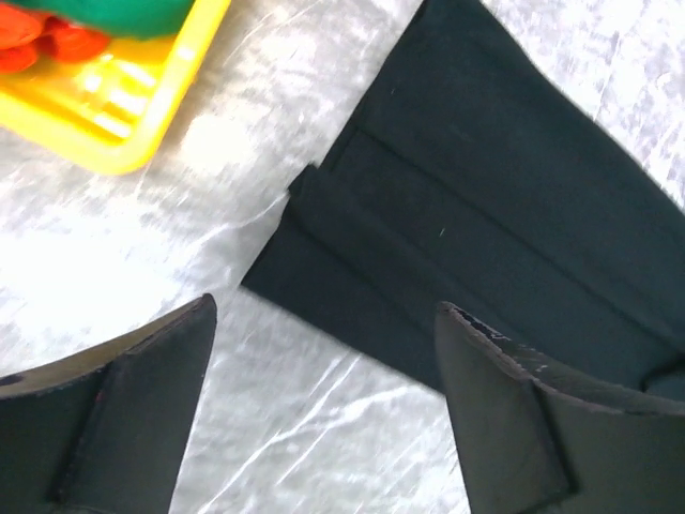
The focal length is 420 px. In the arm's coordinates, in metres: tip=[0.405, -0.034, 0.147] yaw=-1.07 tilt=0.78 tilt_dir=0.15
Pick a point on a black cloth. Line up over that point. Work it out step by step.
Black cloth: at (467, 190)
Going straight down, the gripper lands at: (267, 255)
Gap right in the picture ≈ 0.146 m
Gap up in the picture ≈ 0.043 m
Picture right, in the arm's axes = (cos(yaw), sin(yaw)) = (cos(-1.07), sin(-1.07)) = (0.480, -0.877)
Picture up, in the arm's axes = (-sin(yaw), cos(yaw)) = (0.877, 0.480)
Move = gap right * picture right + gap up * picture up = 0.146 * (0.480, -0.877) + 0.043 * (0.877, 0.480) = (0.108, -0.107) m
Goal = tip + move = (0.405, -0.034) + (0.108, -0.107) = (0.513, -0.141) m
Length of the move = sqrt(0.108^2 + (-0.107)^2) = 0.152 m
Lined up before the move (within 0.02 m)? 0.152 >= 0.02, so no
